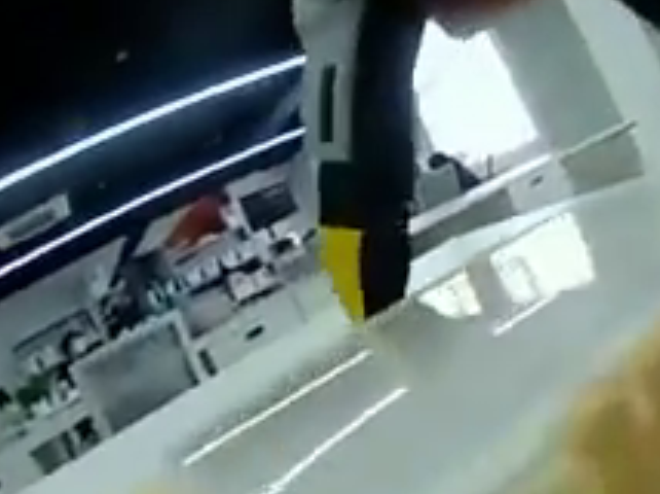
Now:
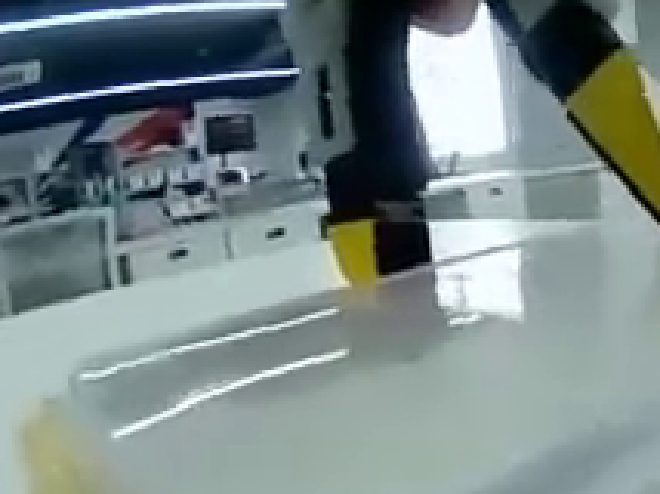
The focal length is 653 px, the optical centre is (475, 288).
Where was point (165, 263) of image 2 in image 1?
[244, 345]
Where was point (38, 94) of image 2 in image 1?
[73, 225]
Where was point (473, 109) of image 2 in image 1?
[492, 110]
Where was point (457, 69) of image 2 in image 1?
[465, 76]
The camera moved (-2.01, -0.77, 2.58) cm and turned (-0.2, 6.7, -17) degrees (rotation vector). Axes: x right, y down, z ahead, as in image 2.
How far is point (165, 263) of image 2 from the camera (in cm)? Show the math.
Match in image 1: (244, 345)
Lens distortion: too large to triangulate
Depth: about 219.7 cm
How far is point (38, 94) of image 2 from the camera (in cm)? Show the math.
Match in image 1: (73, 225)
Lens distortion: too large to triangulate
Depth: about 460.9 cm
